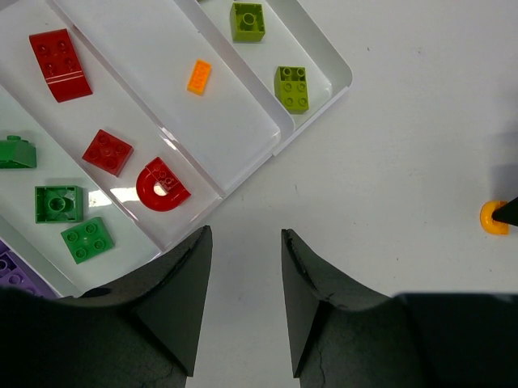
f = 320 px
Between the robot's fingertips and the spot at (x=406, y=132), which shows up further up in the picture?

The spot at (x=406, y=132).

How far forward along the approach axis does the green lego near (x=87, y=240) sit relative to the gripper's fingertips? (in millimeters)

~64 millimeters.

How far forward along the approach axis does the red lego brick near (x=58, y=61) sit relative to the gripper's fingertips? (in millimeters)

~188 millimeters.

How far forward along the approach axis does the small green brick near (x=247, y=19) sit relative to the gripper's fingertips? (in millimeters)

~284 millimeters.

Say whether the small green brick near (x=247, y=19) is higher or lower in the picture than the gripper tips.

Higher.

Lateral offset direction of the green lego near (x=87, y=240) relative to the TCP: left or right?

Left.

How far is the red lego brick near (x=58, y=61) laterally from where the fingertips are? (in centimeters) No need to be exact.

18 centimeters left.

